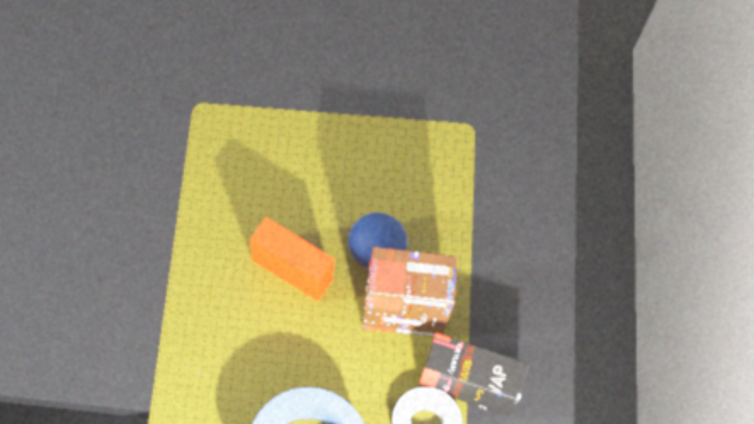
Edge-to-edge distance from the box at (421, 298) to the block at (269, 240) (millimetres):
34
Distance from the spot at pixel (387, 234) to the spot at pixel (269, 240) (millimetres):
111
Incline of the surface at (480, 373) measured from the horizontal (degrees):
0
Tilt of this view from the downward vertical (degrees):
24
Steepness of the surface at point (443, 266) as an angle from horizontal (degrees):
0
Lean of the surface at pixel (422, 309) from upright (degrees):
0
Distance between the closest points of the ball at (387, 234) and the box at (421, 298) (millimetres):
7
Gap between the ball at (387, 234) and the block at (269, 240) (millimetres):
24
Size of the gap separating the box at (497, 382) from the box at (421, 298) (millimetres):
15
